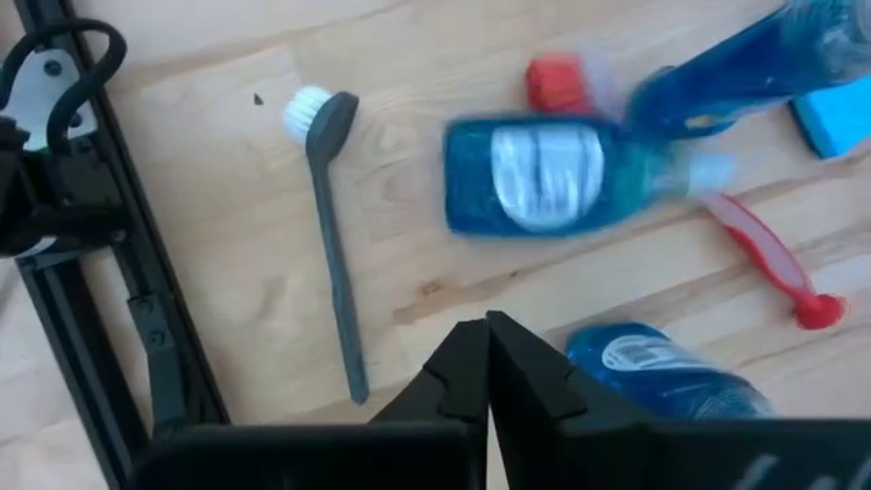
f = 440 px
**Question:** Can you confirm the grey brush at column 334, row 245 lies to the right of the end effector? Yes or no?
**Answer:** no

**Question:** In gripper-forward terms, how far away is the grey brush at column 334, row 245 from the tips? Use m. No need to be exact.
**Answer:** 0.18 m

